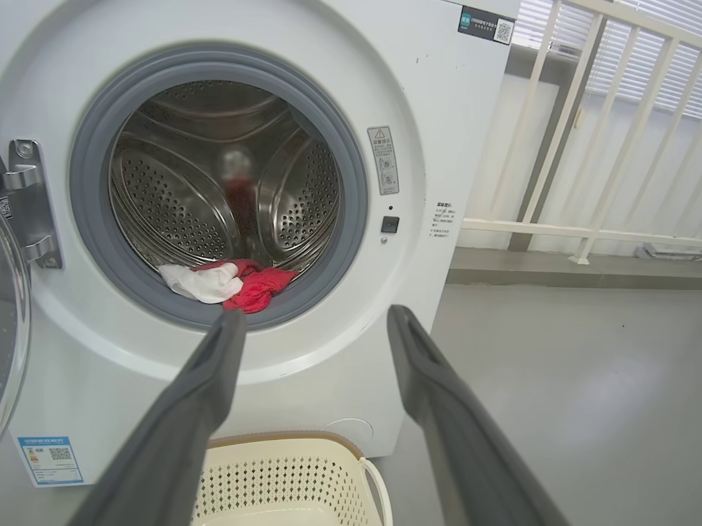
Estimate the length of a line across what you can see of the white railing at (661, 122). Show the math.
True span: about 87.0 cm
Opposite edges: (628, 241), (688, 31)
Apparent span = sqrt((688 - 628)^2 + (241 - 31)^2) = 218 px
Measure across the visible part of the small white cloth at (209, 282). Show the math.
True span: about 10.3 cm
Opposite edges: (167, 284), (242, 282)
Apparent span = sqrt((242 - 167)^2 + (284 - 282)^2) = 75 px
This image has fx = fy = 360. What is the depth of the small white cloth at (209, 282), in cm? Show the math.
Distance from the camera = focal length * true span / apparent span = 360 * 10.3 / 75 = 49.4 cm
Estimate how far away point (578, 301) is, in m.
1.462
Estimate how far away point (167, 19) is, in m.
0.323
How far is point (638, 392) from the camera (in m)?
0.964
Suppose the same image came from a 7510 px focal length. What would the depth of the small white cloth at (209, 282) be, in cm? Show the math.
Distance from the camera = focal length * true span / apparent span = 7510 * 10.3 / 75 = 1031.4 cm
